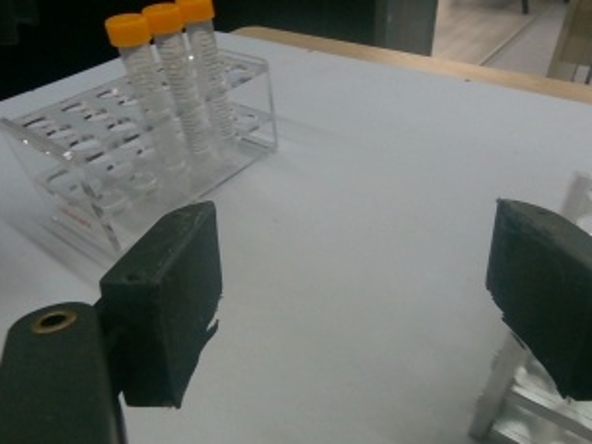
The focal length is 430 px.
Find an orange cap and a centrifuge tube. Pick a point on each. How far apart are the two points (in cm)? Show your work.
Orange cap: pixel (129, 32), depth ≈ 21.7 cm
Centrifuge tube: pixel (168, 34), depth ≈ 23.8 cm
Gap across the image ≈ 1.5 cm
Depth gap = 23.8 − 21.7 = 2.1 cm
Straight-line distance = √(gap across the image² + depth gap²) = √(1.5² + 2.1²) = 2.6 cm
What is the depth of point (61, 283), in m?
0.25
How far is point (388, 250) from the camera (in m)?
0.26
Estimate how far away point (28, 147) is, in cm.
24.6
